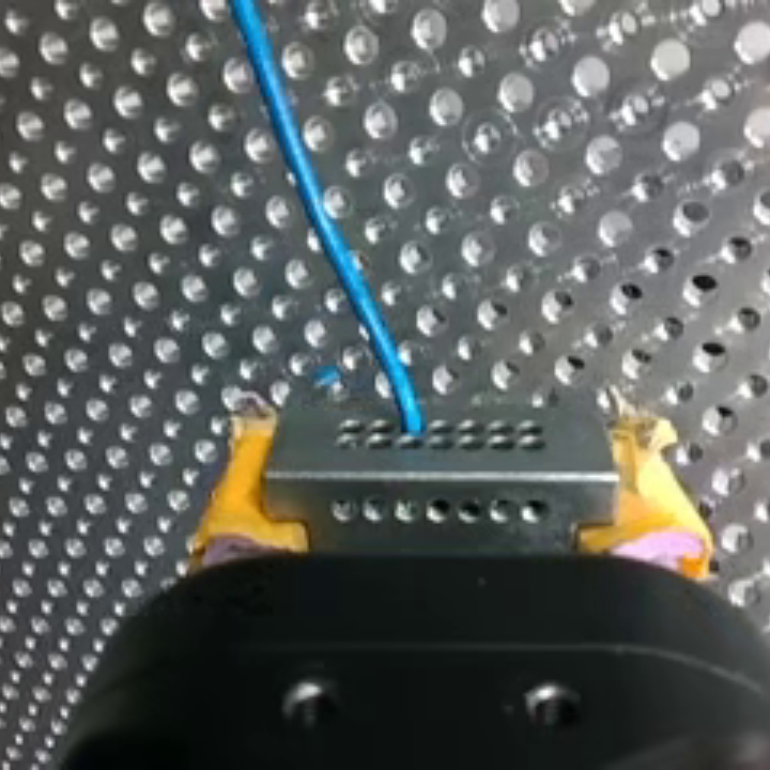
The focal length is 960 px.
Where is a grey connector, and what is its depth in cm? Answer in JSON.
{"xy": [431, 489], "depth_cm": 11.5}
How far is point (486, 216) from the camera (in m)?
0.27
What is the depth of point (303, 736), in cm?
7.1
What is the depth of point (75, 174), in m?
0.31
